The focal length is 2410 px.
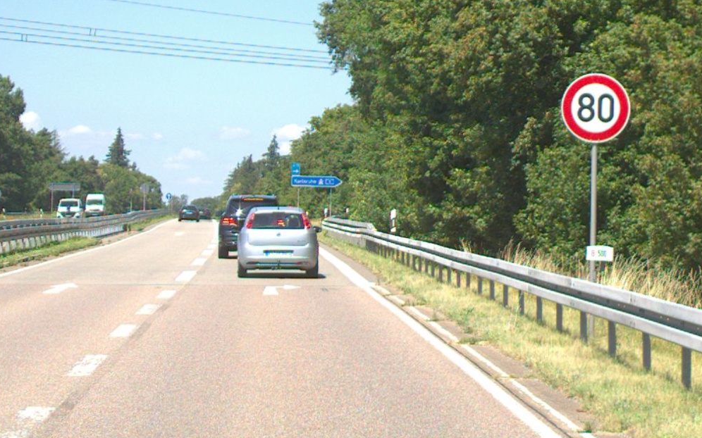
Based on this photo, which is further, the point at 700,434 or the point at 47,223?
the point at 47,223

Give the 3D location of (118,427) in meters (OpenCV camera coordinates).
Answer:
(-1.58, 1.42, 16.44)

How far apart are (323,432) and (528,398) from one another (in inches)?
135

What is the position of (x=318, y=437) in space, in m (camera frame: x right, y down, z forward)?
(-0.21, 1.43, 15.85)

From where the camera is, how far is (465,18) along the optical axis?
54764 mm

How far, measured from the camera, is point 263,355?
2433 cm

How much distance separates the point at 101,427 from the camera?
16485 millimetres

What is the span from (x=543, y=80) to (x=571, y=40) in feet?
5.18

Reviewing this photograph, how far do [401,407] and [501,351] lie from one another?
699cm

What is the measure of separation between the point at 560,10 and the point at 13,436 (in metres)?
34.0

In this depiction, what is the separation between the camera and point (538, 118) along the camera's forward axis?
168ft

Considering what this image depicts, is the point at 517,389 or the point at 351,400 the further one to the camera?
the point at 517,389

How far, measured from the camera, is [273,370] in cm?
2201

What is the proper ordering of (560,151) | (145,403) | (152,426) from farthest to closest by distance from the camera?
(560,151) > (145,403) > (152,426)

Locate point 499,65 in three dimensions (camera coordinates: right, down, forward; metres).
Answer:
(3.05, -3.15, 49.94)

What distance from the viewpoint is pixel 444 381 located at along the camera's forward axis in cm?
2063

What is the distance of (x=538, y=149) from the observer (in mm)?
50076

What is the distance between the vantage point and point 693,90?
36.7 m

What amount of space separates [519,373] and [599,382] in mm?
2273

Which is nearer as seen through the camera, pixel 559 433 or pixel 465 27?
pixel 559 433

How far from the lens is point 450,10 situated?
5734 cm

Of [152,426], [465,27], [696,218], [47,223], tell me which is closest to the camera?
[152,426]

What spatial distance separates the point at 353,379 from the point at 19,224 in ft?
141
